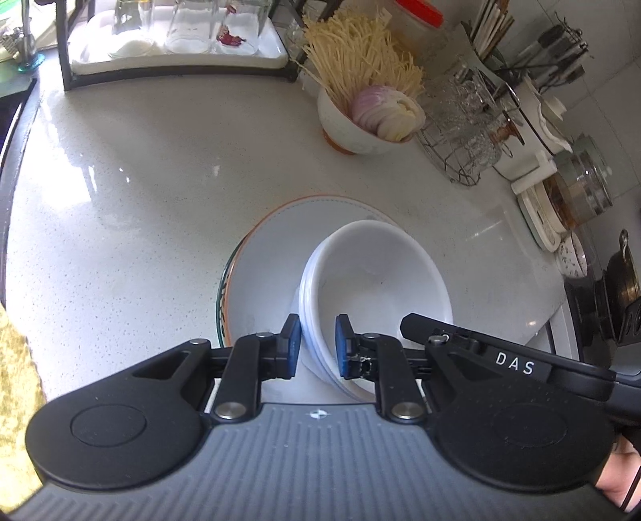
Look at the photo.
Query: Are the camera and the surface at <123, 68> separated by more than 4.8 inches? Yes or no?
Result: yes
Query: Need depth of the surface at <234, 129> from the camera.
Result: about 28.4 centimetres
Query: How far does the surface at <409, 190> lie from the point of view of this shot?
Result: about 37.5 centimetres
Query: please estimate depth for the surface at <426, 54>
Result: about 43.2 centimetres
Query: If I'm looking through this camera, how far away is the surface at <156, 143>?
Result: about 23.8 centimetres
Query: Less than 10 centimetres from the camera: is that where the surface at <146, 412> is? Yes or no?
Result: yes
